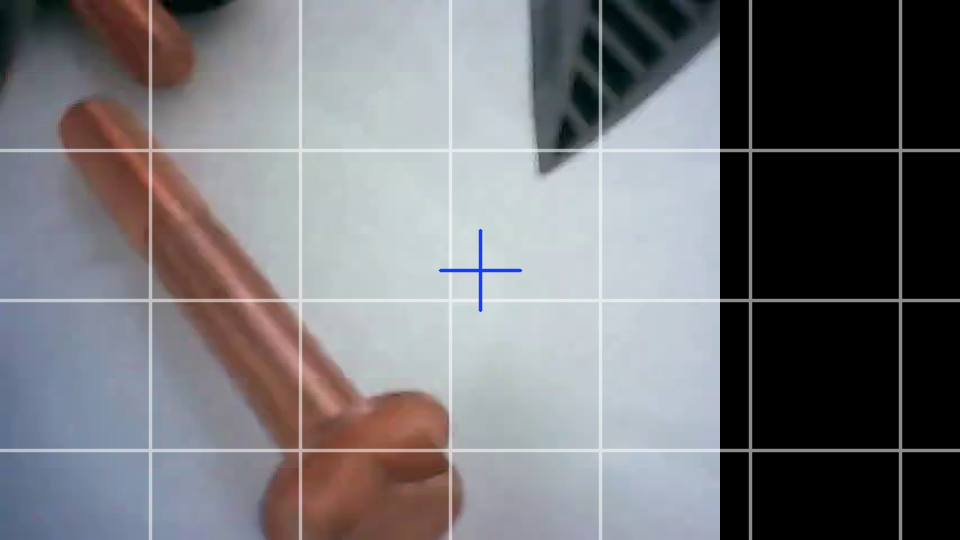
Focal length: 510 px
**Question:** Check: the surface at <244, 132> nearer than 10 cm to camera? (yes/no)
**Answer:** No.

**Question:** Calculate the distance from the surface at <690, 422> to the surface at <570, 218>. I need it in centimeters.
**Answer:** They're about 9.0 cm apart.

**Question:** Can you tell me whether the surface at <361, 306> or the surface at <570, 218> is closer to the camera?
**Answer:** The surface at <570, 218> is in front.

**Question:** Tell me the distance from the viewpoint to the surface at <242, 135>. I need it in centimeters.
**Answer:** 15.4 cm from the camera.

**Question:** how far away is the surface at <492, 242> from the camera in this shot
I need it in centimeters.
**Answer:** 15.6 cm, roughly.

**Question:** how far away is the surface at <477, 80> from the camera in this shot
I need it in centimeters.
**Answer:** Approximately 13.6 cm.

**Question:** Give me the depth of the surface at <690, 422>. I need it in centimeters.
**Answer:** It's 17.6 cm away.

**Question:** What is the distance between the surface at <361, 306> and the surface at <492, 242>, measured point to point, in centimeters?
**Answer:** Approximately 5.0 cm.

